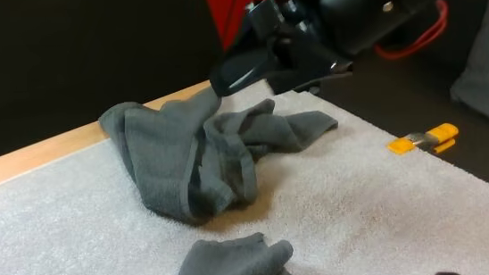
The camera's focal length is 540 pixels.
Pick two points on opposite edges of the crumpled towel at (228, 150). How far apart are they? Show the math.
Physical size ≈ 27.6 cm
Edge pixels: (126, 170), (323, 133)
Size in the image = sqrt((323 - 126)^2 + (170 - 133)^2) = 200 px
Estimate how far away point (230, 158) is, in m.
0.664
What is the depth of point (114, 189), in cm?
65.3
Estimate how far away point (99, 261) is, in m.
0.562
